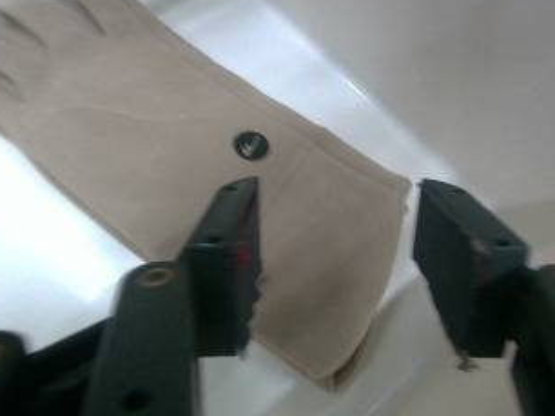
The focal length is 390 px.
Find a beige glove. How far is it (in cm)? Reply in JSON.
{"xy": [126, 113], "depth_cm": 18.9}
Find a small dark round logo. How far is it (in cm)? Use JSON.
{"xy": [251, 142], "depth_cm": 18.5}
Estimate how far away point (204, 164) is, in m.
0.180
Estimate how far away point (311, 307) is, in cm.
15.9
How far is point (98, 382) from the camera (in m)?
0.050
